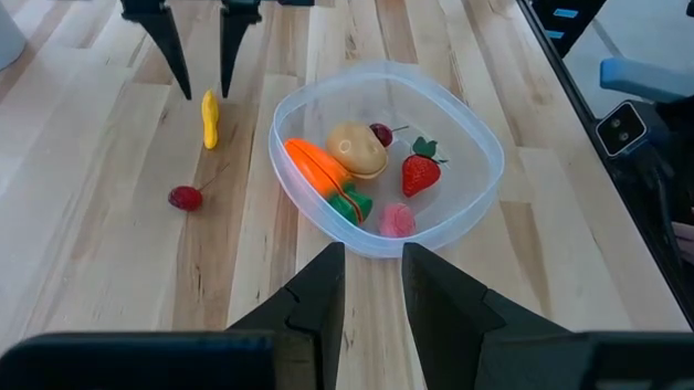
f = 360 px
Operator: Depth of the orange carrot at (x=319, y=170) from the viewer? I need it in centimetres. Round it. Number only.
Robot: 27
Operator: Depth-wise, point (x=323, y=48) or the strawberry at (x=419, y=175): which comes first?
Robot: strawberry at (x=419, y=175)
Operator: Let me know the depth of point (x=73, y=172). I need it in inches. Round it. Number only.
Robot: 11
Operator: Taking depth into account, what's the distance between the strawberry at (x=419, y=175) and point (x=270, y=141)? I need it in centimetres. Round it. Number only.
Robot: 13
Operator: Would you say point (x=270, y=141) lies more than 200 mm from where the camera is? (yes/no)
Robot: yes
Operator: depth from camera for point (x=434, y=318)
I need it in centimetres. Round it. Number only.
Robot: 8
